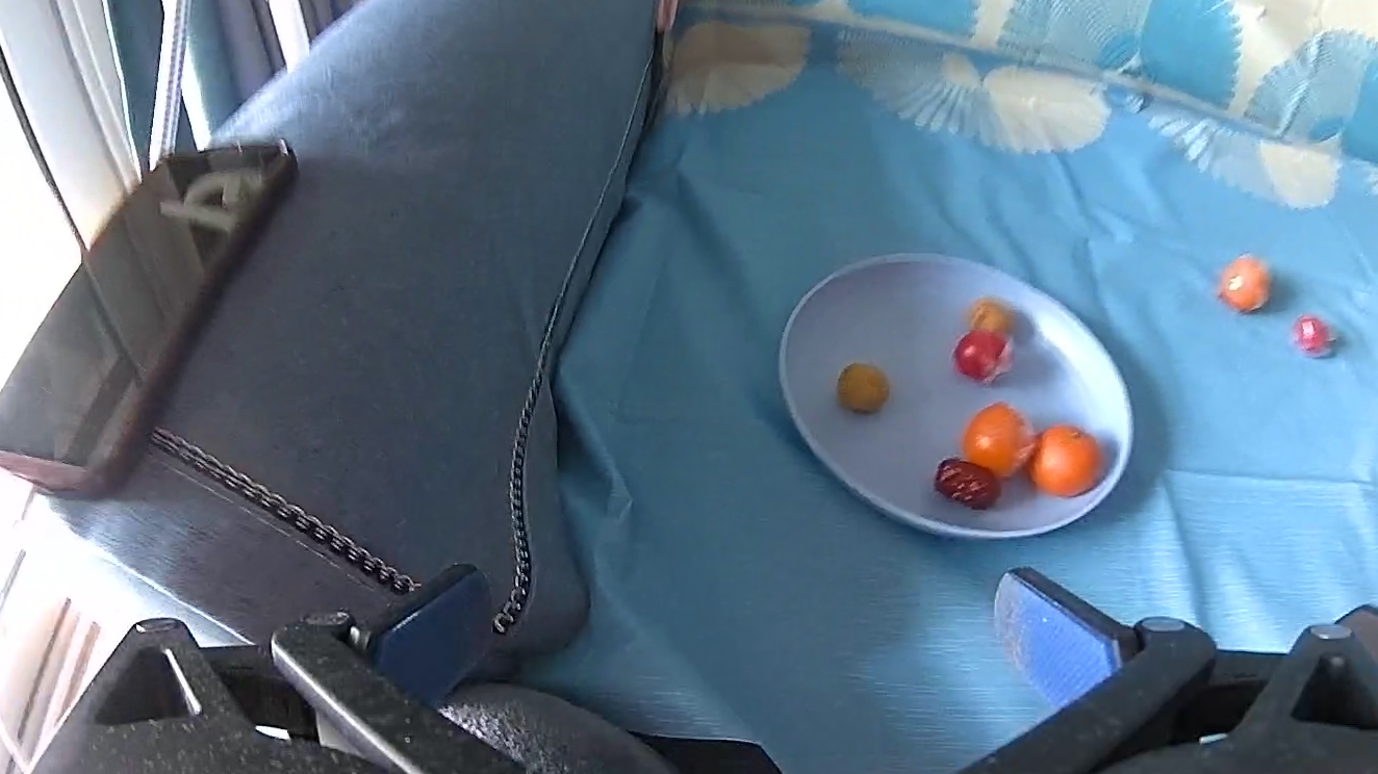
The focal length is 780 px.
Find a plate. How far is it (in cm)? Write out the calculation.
Pixel: (894, 314)
Opposite edges: (790, 315), (1118, 479)
Size in pixels = √((1118 - 790)² + (479 - 315)²) = 367 px
True size ≈ 19.8 cm
Depth = focal length · true size / size in pixels = 780 · 19.8 / 367 = 42.1 cm
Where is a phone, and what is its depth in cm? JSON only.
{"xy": [131, 281], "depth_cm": 20.5}
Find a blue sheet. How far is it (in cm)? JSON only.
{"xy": [1287, 492], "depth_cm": 38.9}
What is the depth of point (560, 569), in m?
0.30
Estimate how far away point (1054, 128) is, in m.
0.64
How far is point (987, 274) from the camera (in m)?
0.46
